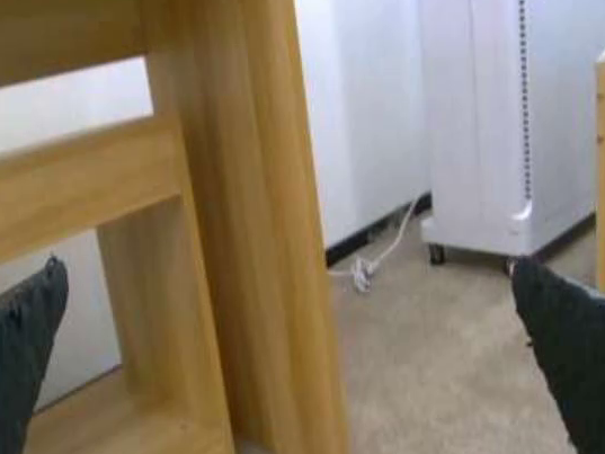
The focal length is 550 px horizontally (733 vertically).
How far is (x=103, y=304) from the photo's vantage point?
3.987 ft

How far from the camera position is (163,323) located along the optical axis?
0.921 meters

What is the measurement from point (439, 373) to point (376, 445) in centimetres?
22.7

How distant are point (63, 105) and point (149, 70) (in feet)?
0.915

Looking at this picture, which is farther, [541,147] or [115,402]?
[541,147]

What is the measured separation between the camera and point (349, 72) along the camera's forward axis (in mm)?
1784

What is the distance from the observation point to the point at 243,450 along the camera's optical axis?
982 mm

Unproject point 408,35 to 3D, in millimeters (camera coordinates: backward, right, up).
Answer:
(-1963, 358, 492)

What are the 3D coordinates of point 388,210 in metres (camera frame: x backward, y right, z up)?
(-1.954, 0.293, 0.042)

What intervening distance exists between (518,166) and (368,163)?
0.616 m

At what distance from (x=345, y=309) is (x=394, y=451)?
1.807 ft

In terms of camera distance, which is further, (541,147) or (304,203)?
(541,147)

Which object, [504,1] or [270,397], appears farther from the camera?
[504,1]

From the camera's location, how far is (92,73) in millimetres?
1161

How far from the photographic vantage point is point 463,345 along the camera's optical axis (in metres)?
1.171

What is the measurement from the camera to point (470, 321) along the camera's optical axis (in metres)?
1.256

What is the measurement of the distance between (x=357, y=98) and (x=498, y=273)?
629 mm

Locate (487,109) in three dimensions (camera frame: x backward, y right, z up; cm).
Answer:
(-134.5, 42.9, 20.4)

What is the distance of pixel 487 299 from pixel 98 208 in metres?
0.962

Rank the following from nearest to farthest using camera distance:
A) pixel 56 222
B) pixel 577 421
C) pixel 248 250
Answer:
1. pixel 577 421
2. pixel 56 222
3. pixel 248 250

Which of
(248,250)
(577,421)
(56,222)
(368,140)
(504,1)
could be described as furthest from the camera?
(368,140)

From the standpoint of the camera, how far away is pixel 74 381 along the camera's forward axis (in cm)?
117.6

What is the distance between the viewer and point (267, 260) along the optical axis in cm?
83.4
